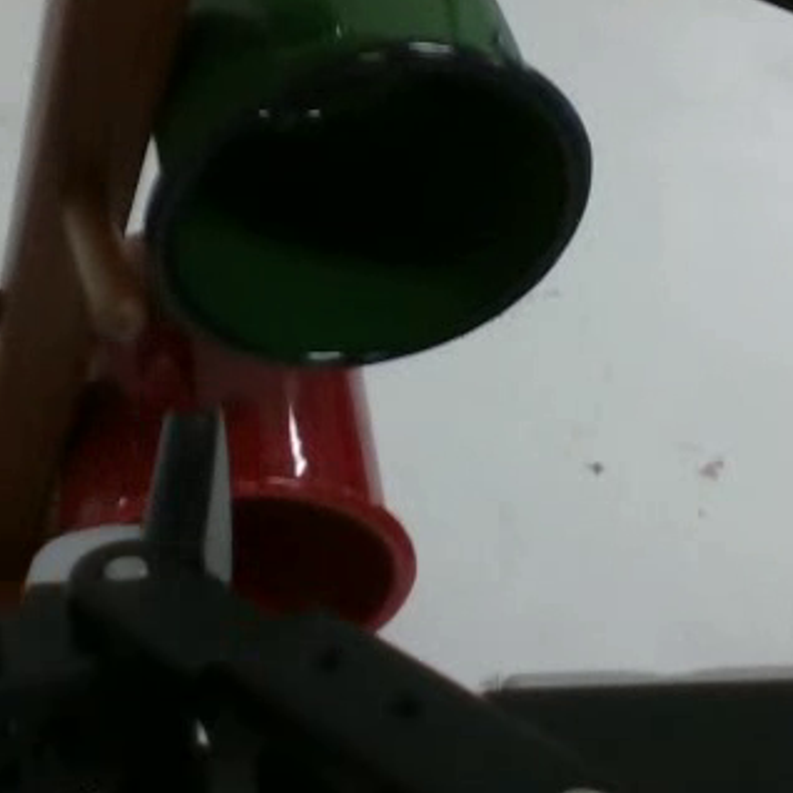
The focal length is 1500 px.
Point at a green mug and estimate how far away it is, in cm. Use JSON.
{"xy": [375, 175], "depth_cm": 35.3}
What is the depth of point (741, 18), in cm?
73.6
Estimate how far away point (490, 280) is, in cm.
32.2
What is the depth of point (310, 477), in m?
0.355
